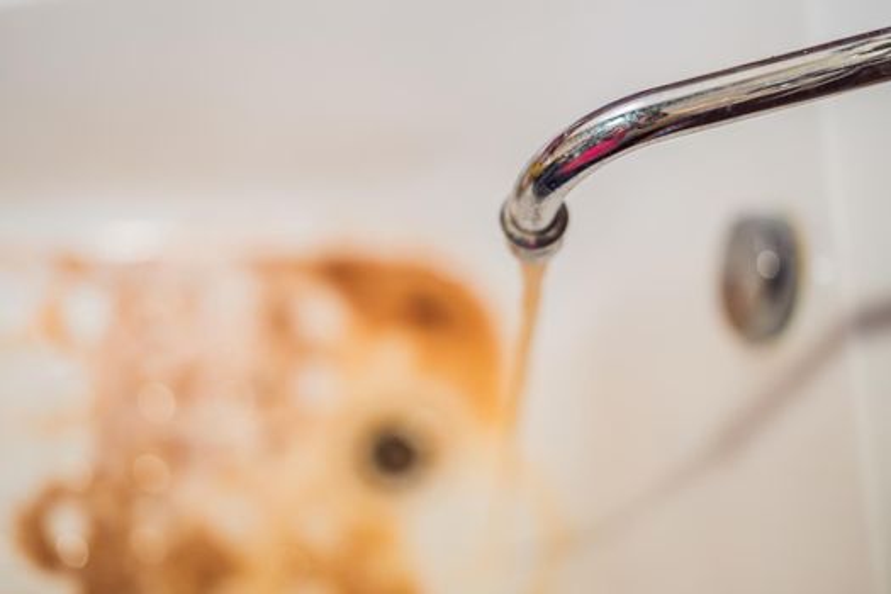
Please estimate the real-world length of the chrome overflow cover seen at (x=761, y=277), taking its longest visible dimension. About 2.7 inches, I think.
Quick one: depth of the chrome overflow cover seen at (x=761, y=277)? Close to 27.6 inches.
